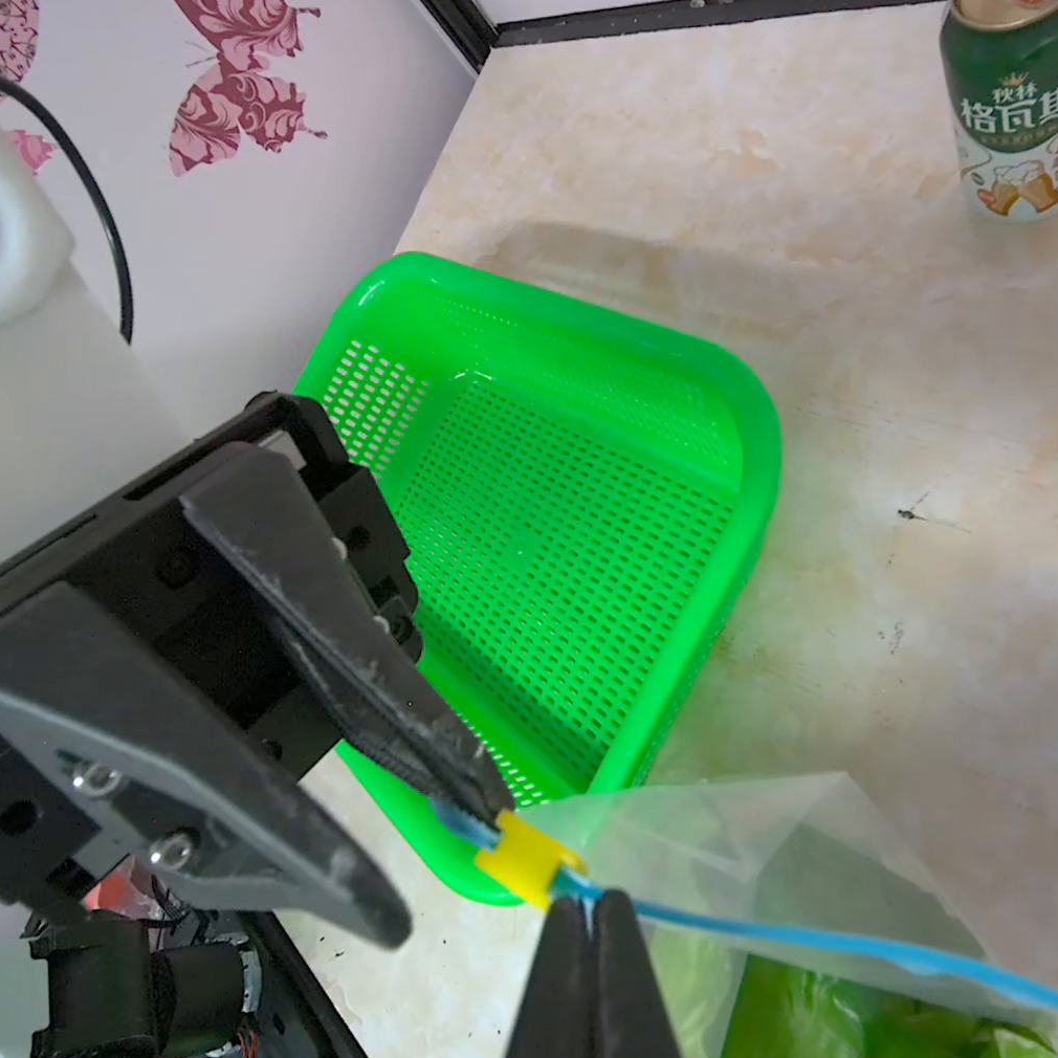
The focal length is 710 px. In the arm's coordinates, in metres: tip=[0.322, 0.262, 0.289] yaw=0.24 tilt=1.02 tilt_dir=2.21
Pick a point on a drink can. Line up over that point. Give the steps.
Drink can: at (1027, 30)
Where the gripper would land: (917, 891)
Offset right in the picture: about 0.113 m
Offset up in the picture: about 0.283 m
Picture right, in the arm's axes = (cos(yaw), sin(yaw)) = (cos(0.24), sin(0.24)) = (0.971, 0.238)
Picture up, in the arm's axes = (-sin(yaw), cos(yaw)) = (-0.238, 0.971)
Move = offset right * picture right + offset up * picture up = 0.113 * (0.971, 0.238) + 0.283 * (-0.238, 0.971) = (0.042, 0.302) m
Goal = tip + move = (0.322, 0.262) + (0.042, 0.302) = (0.364, 0.564) m
Distance to move = sqrt(0.042^2 + 0.302^2) = 0.305 m
Lined up to begin with (within 0.02 m)? 0.305 >= 0.02, so no
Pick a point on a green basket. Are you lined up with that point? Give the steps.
Green basket: at (566, 441)
Where the gripper would land: (917, 891)
Offset right in the picture: about -0.175 m
Offset up in the picture: about 0.262 m
Picture right, in the arm's axes = (cos(yaw), sin(yaw)) = (cos(0.24), sin(0.24)) = (0.971, 0.238)
Picture up, in the arm's axes = (-sin(yaw), cos(yaw)) = (-0.238, 0.971)
Move = offset right * picture right + offset up * picture up = -0.175 * (0.971, 0.238) + 0.262 * (-0.238, 0.971) = (-0.232, 0.213) m
Goal = tip + move = (0.322, 0.262) + (-0.232, 0.213) = (0.090, 0.475) m
Distance to move = sqrt((-0.232)^2 + 0.213^2) = 0.315 m
Lined up (within 0.02 m)? 0.315 >= 0.02, so no
